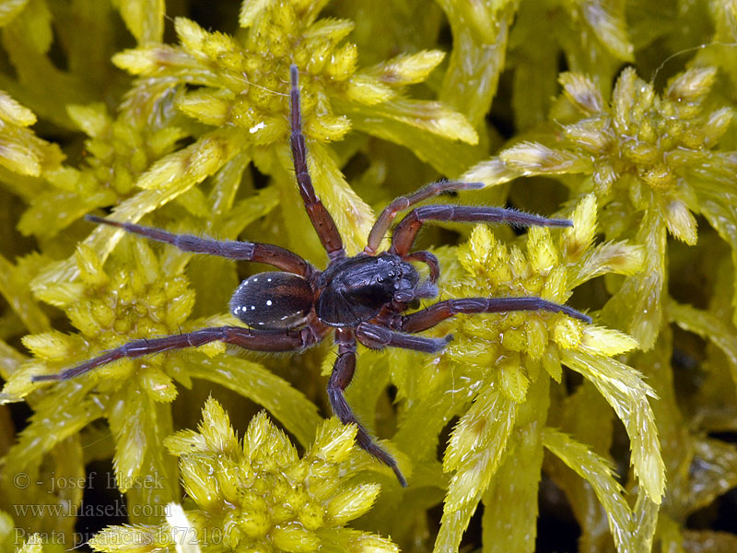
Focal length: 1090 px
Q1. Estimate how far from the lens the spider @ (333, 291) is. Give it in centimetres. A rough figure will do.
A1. 4 centimetres.

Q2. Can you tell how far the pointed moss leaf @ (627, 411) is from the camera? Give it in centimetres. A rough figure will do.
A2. 3 centimetres.

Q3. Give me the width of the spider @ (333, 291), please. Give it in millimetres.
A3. 14 millimetres.

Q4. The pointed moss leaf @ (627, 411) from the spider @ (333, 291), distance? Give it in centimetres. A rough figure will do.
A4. 1 centimetre.

